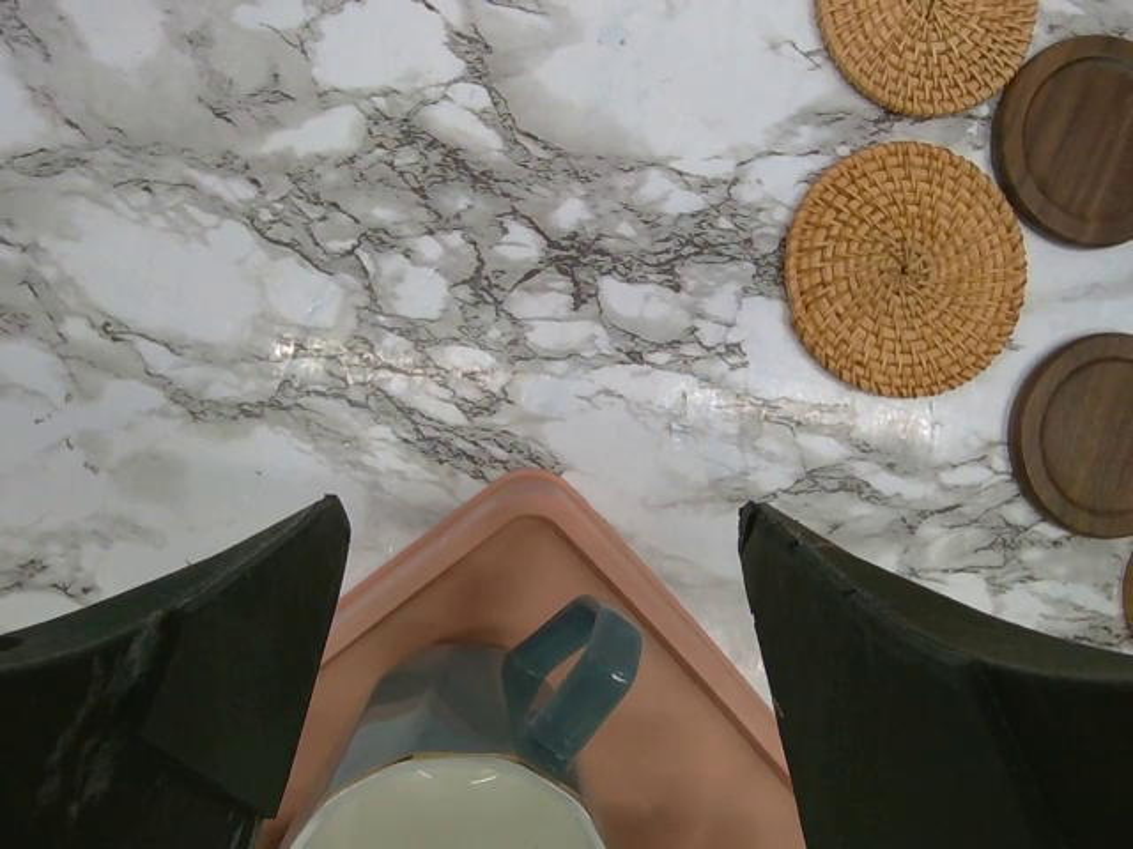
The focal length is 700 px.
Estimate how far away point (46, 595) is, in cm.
26.7
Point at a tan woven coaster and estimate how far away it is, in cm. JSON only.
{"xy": [907, 257], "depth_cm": 29.0}
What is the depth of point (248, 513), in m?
0.27
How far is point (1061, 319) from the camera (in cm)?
30.2
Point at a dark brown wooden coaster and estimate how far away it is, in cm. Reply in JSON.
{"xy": [1064, 119], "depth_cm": 29.4}
